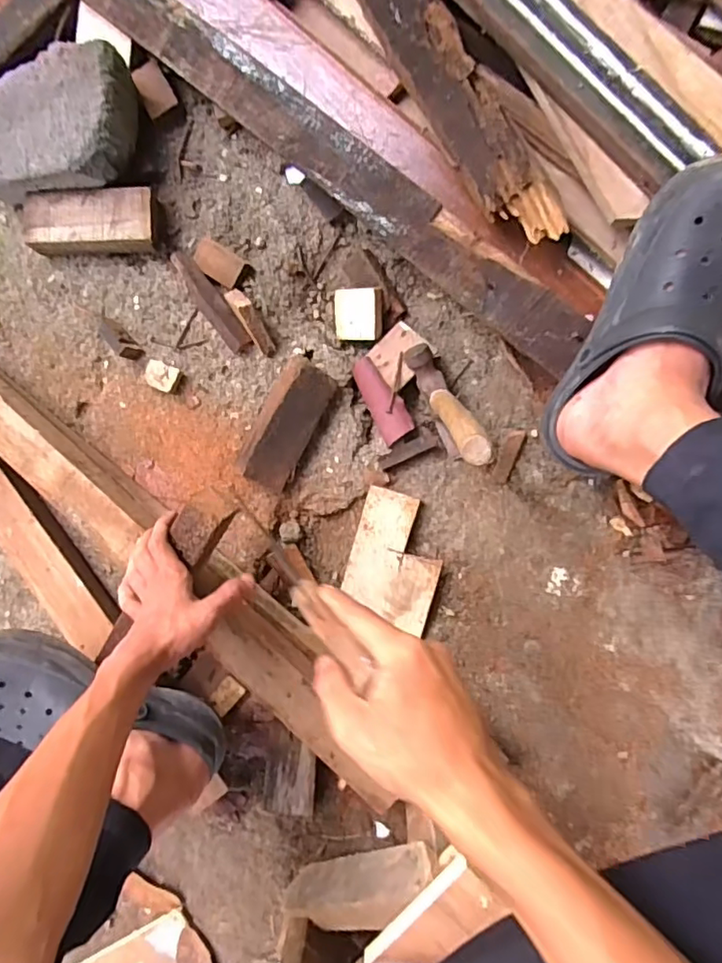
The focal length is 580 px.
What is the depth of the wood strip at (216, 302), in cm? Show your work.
Edge pixels: (178, 251), (243, 353)
Physical span ≈ 14.3 cm
Span in the image = √((243 - 178)² + (353 - 251)²) = 121 px
Distance from the camera = focal length × physical span / span in the image = 580 × 14.3 / 121 = 68.5 cm
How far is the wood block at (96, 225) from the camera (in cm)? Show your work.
Edge pixels: (21, 223), (155, 220)
Physical span ≈ 16.3 cm
Span in the image = √((155 - 21)² + (223 - 220)²) = 134 px
Distance from the camera = focal length × physical span / span in the image = 580 × 16.3 / 134 = 70.6 cm
